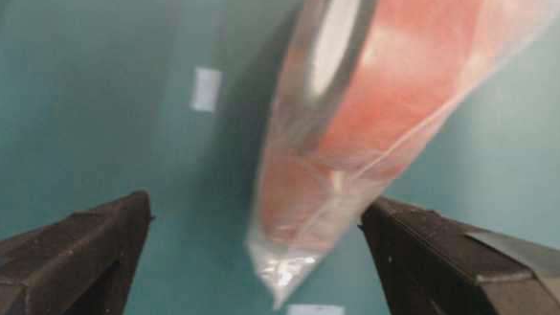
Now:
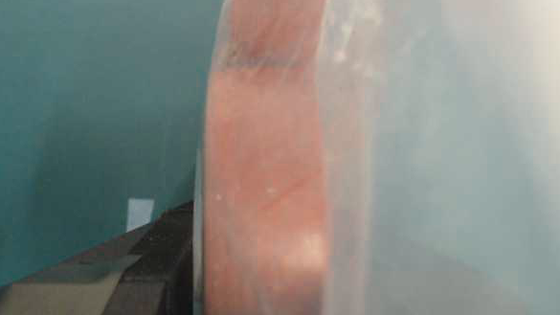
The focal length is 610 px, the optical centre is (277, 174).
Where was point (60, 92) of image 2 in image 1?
out of view
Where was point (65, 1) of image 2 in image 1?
out of view
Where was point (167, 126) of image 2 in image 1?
[231, 5]
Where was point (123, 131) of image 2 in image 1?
[191, 7]
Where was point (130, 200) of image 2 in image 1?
[197, 68]
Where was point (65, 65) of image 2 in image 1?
out of view
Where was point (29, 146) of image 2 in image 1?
[103, 15]
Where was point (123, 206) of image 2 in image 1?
[190, 73]
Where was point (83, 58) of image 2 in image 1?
out of view
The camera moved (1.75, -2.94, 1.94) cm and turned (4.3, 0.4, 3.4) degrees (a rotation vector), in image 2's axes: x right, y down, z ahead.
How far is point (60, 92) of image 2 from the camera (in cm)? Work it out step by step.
In image 1: out of view, so can't triangulate
Depth ≈ 22.9 cm
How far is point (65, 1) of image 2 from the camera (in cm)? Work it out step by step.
In image 1: out of view, so can't triangulate
Depth ≈ 24.9 cm
